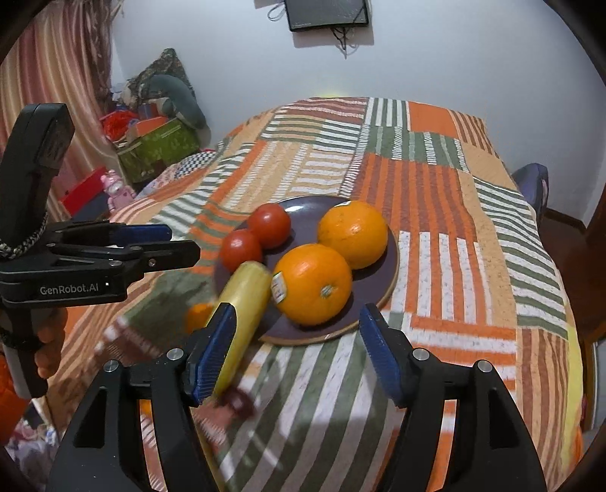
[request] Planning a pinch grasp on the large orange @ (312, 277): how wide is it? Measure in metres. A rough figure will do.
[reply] 0.06m
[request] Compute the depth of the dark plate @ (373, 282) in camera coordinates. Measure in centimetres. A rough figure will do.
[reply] 20cm
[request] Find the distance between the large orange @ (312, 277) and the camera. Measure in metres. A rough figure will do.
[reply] 0.16m
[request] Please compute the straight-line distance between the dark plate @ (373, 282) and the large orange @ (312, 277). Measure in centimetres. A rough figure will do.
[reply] 7cm
